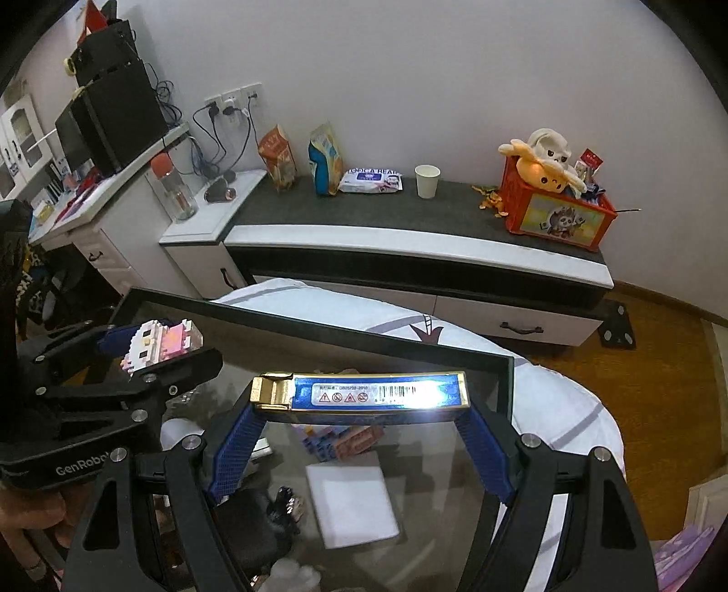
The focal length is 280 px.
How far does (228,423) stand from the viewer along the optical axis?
80 mm

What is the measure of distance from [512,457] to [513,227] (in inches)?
30.62

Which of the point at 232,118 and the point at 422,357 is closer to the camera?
the point at 422,357

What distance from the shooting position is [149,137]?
646 mm

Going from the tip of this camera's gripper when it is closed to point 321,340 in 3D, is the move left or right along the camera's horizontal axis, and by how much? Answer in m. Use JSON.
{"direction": "left", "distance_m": 0.021}

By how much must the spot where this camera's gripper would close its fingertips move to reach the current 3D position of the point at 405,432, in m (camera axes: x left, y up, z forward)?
(-0.027, -0.037, 0.029)

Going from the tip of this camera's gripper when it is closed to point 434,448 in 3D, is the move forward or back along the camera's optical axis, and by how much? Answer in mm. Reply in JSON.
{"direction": "forward", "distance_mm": 22}

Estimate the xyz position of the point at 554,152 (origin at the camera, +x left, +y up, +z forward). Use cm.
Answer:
(-47.1, 38.3, 47.0)

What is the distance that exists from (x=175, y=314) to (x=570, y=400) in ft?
1.011

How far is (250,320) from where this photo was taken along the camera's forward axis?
0.160 metres

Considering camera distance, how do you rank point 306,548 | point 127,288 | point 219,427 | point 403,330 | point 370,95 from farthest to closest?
point 127,288 > point 370,95 > point 403,330 > point 306,548 > point 219,427

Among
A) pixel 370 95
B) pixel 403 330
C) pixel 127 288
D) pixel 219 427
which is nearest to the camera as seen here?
pixel 219 427

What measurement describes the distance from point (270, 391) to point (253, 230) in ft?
2.623

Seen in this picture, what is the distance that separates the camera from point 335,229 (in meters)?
0.746

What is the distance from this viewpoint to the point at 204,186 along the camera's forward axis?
0.959 metres

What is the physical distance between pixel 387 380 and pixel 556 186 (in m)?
0.707

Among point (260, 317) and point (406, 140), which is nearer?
point (260, 317)

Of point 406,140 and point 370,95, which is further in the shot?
point 406,140

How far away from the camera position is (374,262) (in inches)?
28.58

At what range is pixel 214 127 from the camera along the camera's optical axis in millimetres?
777

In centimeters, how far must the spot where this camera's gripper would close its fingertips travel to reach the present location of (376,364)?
2.6

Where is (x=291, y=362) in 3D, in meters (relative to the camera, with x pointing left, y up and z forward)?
(0.044, -0.033, 0.180)

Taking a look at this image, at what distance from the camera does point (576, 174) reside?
50.4 cm

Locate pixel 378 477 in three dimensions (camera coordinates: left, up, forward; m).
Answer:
(-0.010, -0.084, 0.126)

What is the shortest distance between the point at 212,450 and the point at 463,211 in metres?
0.837

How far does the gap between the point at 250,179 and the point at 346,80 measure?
0.504 m

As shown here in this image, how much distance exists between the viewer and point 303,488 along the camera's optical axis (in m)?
0.144
